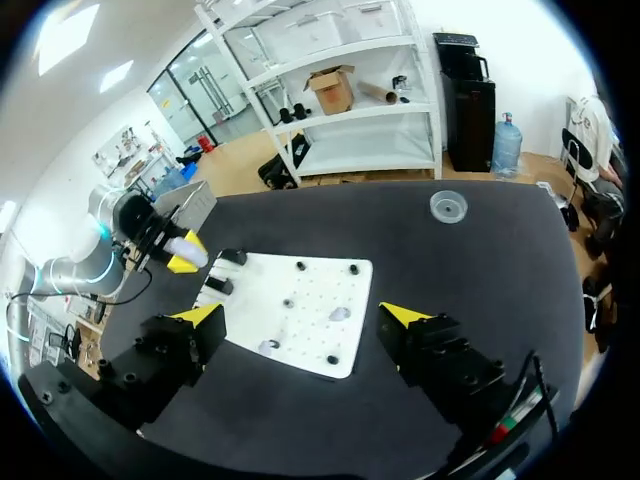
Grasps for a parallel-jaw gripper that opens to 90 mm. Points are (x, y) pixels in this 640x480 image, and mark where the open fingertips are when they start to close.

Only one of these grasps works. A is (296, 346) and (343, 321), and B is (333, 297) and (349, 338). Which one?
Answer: B

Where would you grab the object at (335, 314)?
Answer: [[333, 309], [352, 323]]

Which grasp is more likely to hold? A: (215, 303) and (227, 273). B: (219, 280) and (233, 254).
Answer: A

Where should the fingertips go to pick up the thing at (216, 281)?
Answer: [[207, 288], [244, 285]]

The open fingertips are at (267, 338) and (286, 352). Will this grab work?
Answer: Yes

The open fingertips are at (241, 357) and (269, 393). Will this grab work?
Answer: No

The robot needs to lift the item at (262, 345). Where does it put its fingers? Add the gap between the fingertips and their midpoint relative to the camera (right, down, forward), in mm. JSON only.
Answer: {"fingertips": [[272, 331], [273, 366]], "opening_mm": 49, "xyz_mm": [-44, 147, 238]}

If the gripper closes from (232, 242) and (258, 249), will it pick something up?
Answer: No

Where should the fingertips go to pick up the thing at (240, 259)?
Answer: [[233, 272], [238, 248]]

